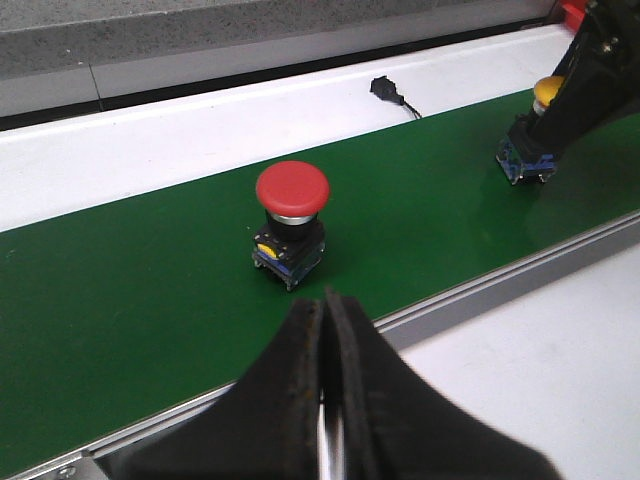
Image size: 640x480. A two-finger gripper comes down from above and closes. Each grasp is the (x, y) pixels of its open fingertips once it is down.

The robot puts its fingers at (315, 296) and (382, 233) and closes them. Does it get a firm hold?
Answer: No

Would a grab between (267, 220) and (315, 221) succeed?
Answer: No

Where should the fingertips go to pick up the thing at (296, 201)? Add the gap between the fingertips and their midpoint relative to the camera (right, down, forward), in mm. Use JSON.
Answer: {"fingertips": [[236, 218], [345, 225]], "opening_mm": 58, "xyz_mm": [-16, 2, 262]}

